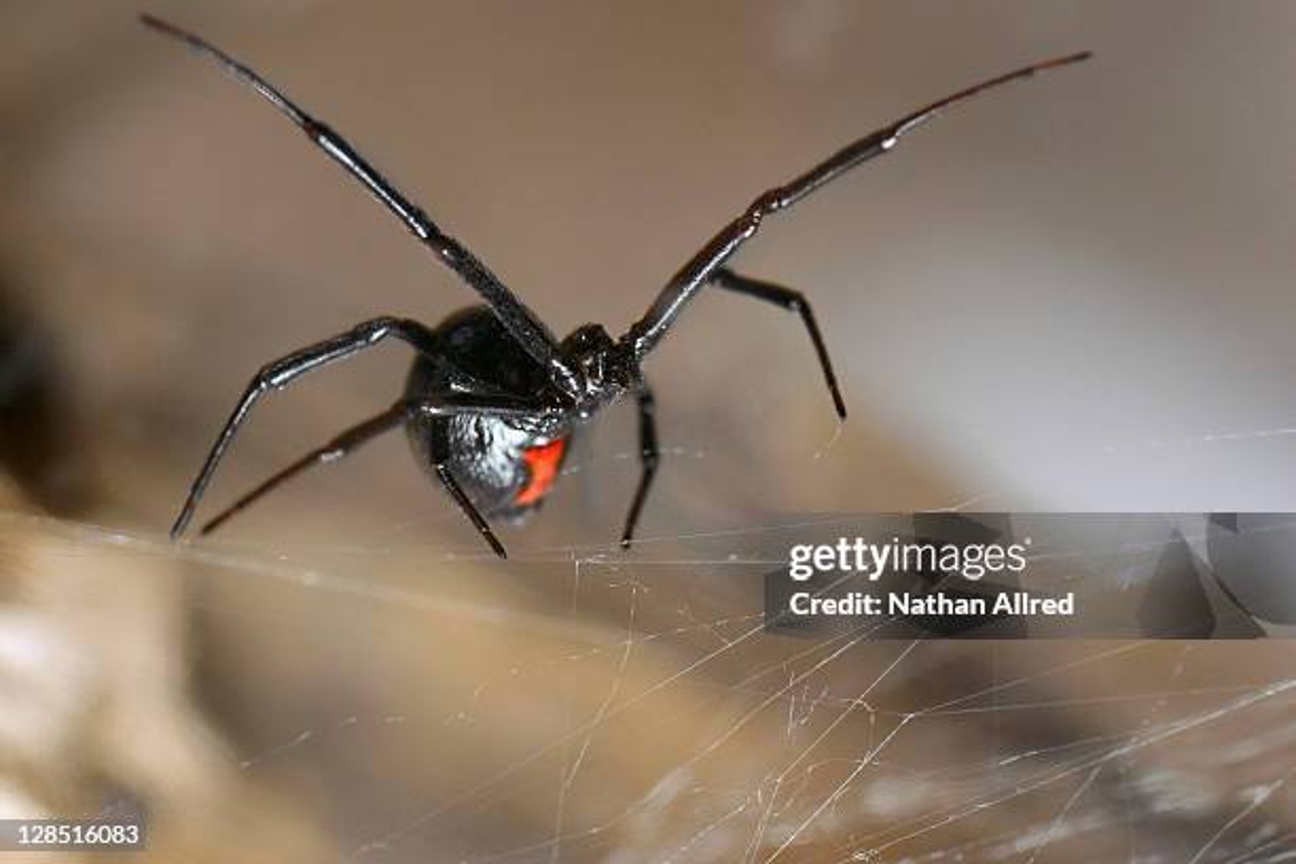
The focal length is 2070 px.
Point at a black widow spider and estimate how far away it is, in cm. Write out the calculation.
Location: (505, 352)
Edge pixels: (212, 447), (1083, 54)
Size in pixels = sqrt((1083 - 212)**2 + (447 - 54)**2) = 956 px
True size ~ 3.3 cm
Depth = focal length * true size / size in pixels = 2070 * 3.3 / 956 = 7.1 cm
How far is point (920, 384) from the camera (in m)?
0.091
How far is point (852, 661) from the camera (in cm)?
7.3
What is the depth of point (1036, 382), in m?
0.087
